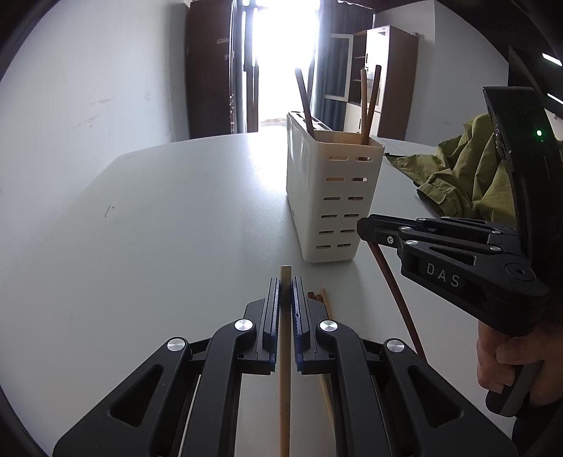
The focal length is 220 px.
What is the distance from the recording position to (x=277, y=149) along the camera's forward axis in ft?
2.12

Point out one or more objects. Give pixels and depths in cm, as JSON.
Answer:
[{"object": "table", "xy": [158, 211], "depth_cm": 38.1}]

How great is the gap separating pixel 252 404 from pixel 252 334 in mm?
146

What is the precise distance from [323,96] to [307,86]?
283mm

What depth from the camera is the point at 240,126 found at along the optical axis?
273.6cm

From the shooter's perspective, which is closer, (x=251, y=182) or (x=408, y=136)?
(x=251, y=182)

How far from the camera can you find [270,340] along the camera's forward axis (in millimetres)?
76

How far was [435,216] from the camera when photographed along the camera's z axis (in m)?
0.40

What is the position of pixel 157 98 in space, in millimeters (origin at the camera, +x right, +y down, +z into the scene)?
(-840, -908, 1038)

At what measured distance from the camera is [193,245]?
1.035 feet

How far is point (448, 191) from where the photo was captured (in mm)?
375

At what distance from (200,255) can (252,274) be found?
8.6 cm

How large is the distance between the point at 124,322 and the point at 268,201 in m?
0.33

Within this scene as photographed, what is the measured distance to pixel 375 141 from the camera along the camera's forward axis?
0.22 meters

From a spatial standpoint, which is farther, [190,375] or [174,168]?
[174,168]

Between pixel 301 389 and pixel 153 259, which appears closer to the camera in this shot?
pixel 301 389

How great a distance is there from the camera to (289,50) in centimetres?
218.4

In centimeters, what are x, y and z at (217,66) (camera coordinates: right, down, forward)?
(-61.8, -157.0, 148.7)
